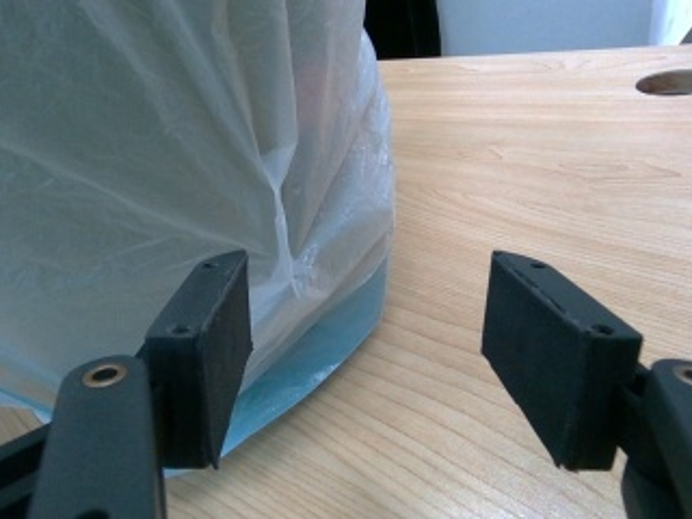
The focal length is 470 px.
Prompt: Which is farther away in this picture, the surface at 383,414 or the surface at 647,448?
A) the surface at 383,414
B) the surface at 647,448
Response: A

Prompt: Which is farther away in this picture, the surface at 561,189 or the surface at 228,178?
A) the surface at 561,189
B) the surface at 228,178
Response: A

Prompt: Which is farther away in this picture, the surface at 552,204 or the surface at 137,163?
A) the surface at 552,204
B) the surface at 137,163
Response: A

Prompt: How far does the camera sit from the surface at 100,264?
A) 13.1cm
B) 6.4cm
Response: A

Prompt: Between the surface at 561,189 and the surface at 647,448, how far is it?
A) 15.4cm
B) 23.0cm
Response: B

